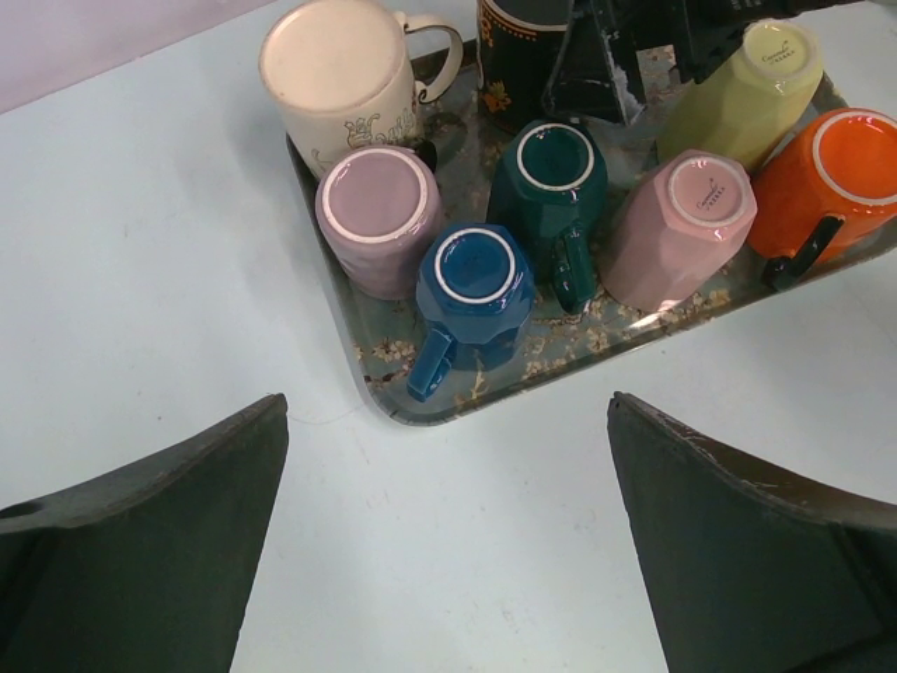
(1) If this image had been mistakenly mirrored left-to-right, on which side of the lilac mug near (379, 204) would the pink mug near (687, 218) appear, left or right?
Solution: Left
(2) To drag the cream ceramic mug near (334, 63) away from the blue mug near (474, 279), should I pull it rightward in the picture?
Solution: No
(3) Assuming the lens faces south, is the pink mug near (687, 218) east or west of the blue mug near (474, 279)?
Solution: West
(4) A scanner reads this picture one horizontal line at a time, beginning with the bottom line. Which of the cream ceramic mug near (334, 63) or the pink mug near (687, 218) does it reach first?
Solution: The pink mug
